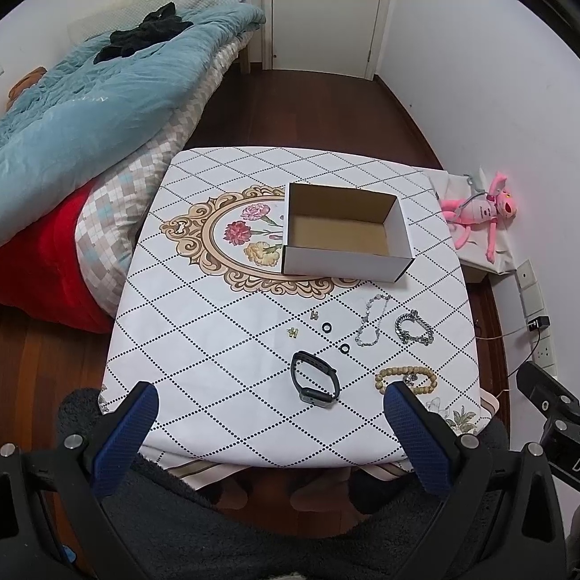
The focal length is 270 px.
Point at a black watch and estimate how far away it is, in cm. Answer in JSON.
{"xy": [310, 395], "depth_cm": 31.3}
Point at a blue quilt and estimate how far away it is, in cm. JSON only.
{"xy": [75, 123], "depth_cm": 33.9}
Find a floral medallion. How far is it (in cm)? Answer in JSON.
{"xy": [231, 234], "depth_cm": 42.2}
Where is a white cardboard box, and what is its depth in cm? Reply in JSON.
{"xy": [337, 232], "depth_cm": 42.1}
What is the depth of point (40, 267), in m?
0.416
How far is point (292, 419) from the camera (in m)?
0.317
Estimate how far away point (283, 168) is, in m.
0.486
